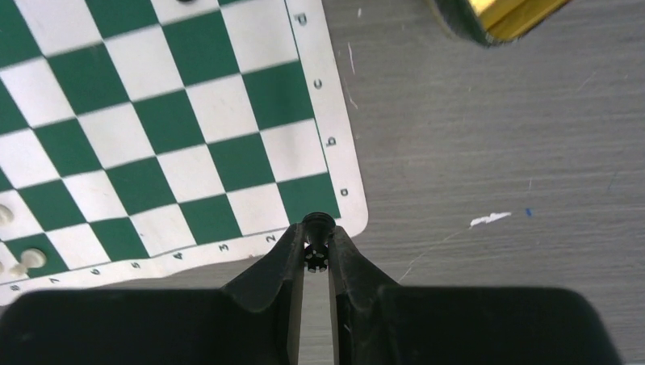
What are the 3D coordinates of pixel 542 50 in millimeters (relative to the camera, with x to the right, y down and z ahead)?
(130, -78, 207)

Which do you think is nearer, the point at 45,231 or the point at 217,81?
the point at 217,81

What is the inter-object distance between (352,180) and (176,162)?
0.12 meters

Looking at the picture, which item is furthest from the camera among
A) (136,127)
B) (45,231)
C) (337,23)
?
(45,231)

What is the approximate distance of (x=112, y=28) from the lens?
0.679ft

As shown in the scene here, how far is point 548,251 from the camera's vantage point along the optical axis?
10.36 inches

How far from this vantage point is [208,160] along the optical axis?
9.40 inches

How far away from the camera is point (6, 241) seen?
0.881 feet

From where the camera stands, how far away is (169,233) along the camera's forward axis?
10.33 inches

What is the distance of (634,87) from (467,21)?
0.453 feet

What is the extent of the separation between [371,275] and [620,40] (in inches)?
8.86

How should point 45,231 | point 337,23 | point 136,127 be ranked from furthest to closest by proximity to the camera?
point 45,231 → point 136,127 → point 337,23

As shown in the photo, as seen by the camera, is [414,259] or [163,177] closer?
[163,177]

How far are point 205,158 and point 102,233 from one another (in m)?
0.11

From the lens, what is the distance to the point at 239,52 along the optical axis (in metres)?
0.21

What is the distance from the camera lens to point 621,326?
29.1cm

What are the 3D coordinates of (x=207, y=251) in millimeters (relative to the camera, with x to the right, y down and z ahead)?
(-89, 53, 268)

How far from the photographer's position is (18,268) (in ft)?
0.92

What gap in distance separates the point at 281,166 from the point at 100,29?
5.32 inches

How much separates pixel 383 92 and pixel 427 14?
0.05m

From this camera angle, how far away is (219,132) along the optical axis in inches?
9.10

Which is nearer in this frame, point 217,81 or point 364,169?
point 217,81

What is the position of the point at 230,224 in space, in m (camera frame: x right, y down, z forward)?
(-0.068, 0.031, 0.258)
